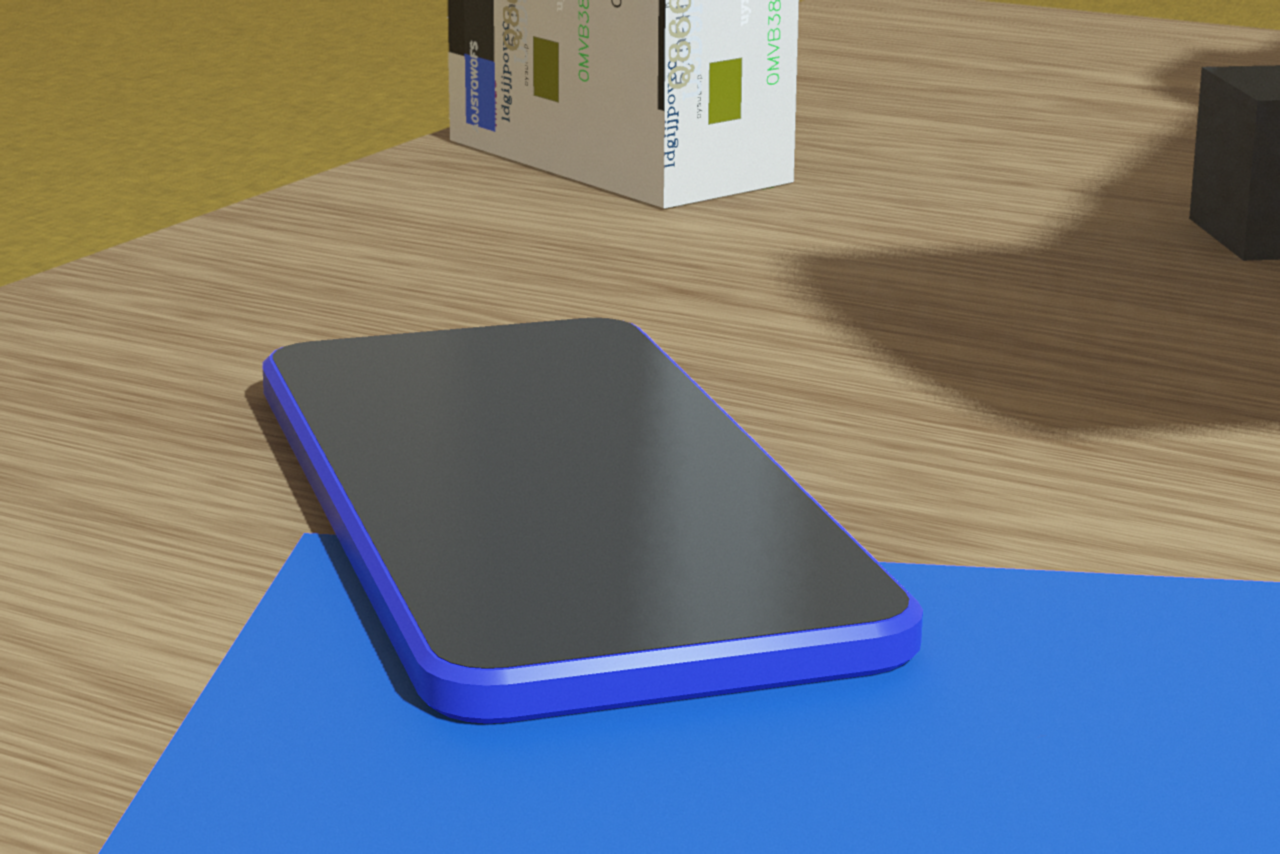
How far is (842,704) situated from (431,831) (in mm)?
66

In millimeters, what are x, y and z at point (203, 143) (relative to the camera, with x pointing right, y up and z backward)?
(-569, 370, -3296)

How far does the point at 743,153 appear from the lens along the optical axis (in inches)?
24.43

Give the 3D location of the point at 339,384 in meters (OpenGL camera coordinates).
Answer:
(-0.054, 0.008, -0.457)

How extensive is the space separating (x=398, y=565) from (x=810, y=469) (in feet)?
0.308

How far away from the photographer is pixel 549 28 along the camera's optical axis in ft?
2.065

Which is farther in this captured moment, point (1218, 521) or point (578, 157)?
point (578, 157)

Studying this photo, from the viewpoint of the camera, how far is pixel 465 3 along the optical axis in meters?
0.655

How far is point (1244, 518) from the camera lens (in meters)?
0.423

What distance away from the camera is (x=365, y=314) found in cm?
52.9

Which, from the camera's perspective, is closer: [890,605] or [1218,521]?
[890,605]

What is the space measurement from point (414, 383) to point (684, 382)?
1.93 inches

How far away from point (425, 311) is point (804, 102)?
0.225m

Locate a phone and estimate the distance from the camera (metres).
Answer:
[574, 523], 0.395 metres

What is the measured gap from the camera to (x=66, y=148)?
3.265 metres

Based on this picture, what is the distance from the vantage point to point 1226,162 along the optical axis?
0.579 metres

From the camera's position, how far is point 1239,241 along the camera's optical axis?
0.573 metres

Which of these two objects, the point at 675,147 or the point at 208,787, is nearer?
the point at 208,787
